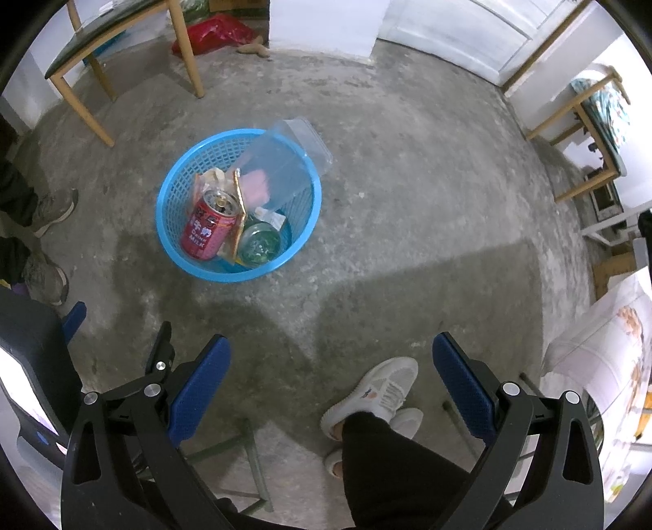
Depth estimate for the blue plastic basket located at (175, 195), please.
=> Close to 326 millimeters.
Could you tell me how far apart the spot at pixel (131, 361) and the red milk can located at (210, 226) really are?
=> Approximately 425 millimeters.
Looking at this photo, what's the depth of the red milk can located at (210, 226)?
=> 292 millimeters.
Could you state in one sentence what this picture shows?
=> The picture shows a wide-angle view of a blue basket of discarded items on a concrete floor, with a gripper in the foreground and people standing nearby.
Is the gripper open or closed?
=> The gripper is open.
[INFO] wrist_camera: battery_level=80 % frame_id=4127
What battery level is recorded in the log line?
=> 80 %
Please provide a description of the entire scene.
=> A blue plastic basket holding a red can, a clear plastic container and other discarded items stands on a bare grey concrete floor. Wooden-legged furniture, a white door and a red plastic bag are visible around the edges of the room. The feet of people wearing shoes appear at the left and near the bottom, and black gripper jaws with blue pads extend into the foreground.
